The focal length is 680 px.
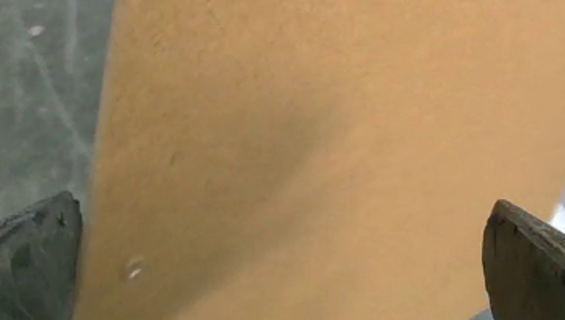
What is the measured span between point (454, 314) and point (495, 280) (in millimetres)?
213

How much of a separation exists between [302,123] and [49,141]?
27.2 cm

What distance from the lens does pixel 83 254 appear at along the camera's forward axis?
14.8 cm

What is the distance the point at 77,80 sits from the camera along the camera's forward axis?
1.399 ft

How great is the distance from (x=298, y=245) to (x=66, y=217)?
8.4cm

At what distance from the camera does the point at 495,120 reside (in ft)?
0.877

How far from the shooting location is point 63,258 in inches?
5.42

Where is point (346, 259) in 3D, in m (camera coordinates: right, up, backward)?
(0.022, -0.034, -0.231)

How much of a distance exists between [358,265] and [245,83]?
106 millimetres

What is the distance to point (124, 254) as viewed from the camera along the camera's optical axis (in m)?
0.156

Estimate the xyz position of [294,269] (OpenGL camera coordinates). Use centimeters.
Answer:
(0.4, -3.3, -21.0)

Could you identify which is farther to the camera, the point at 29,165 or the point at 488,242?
the point at 29,165

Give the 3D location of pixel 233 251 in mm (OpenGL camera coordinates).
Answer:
(-13, -24, -184)

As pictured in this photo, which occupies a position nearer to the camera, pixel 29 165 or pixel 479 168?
pixel 479 168

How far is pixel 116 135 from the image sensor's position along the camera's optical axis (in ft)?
0.454

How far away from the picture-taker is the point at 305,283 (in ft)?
0.717

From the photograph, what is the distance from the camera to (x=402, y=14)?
18.9cm

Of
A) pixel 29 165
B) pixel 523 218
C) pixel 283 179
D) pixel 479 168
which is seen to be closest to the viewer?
pixel 523 218

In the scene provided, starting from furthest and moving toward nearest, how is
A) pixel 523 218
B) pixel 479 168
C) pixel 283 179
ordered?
pixel 479 168, pixel 283 179, pixel 523 218

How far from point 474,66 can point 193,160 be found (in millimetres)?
122

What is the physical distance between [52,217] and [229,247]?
2.36 inches

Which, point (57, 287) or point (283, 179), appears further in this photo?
point (283, 179)

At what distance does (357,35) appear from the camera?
17.8 cm
